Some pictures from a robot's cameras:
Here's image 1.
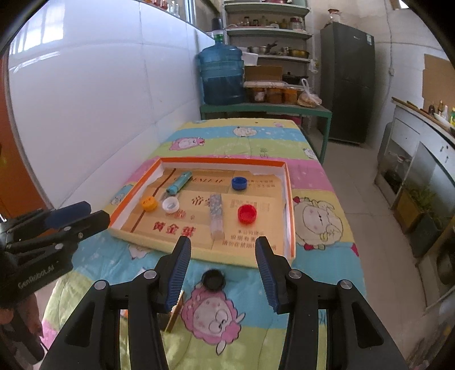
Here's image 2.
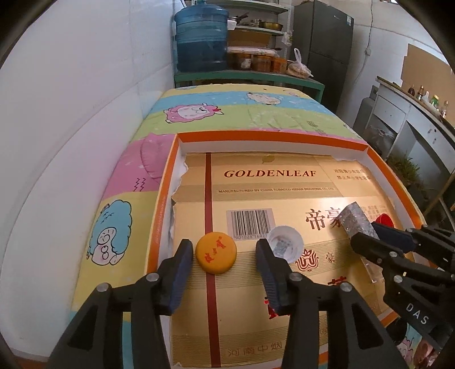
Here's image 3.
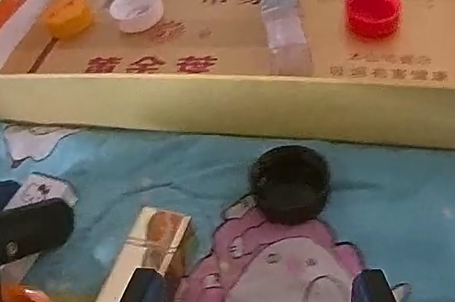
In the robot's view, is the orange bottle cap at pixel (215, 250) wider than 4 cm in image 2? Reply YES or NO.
NO

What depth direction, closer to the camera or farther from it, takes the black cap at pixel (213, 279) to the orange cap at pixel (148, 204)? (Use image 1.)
Farther

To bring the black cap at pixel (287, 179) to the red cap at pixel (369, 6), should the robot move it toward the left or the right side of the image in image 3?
Right

